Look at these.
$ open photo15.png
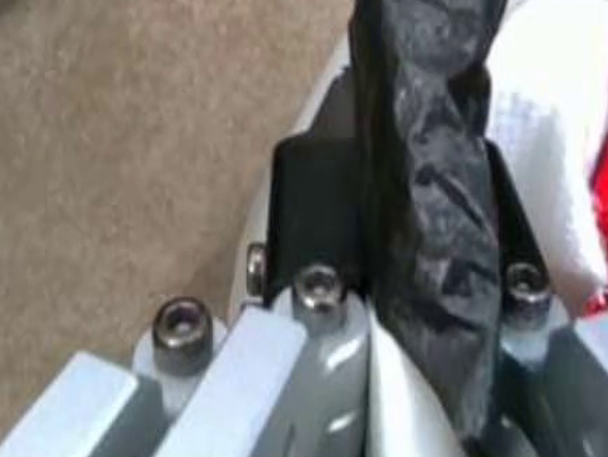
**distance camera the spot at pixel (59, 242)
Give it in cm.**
40.4 centimetres

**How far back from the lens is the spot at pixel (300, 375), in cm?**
8.5 centimetres

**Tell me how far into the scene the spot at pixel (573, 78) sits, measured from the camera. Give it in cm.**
14.5 centimetres

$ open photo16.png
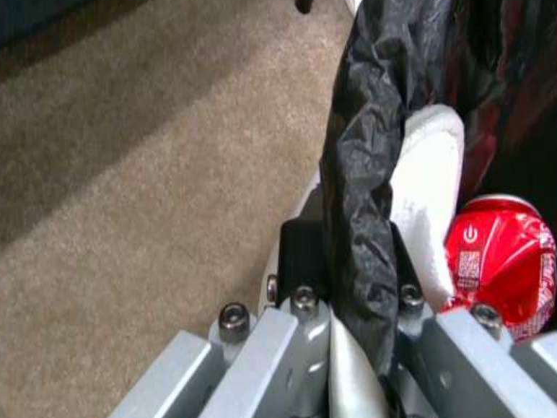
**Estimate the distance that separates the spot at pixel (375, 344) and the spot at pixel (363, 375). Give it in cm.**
0.7 centimetres

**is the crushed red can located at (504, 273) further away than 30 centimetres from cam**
no

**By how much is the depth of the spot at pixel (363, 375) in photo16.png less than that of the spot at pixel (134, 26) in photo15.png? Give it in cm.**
36.3 centimetres

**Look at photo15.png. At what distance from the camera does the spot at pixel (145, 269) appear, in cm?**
41.6 centimetres

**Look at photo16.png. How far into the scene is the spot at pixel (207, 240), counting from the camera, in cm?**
39.7 centimetres

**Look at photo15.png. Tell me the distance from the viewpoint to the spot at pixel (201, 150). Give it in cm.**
44.5 centimetres

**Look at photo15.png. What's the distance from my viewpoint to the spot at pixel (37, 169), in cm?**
41.0 centimetres

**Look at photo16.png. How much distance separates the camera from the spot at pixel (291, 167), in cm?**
45.7 centimetres

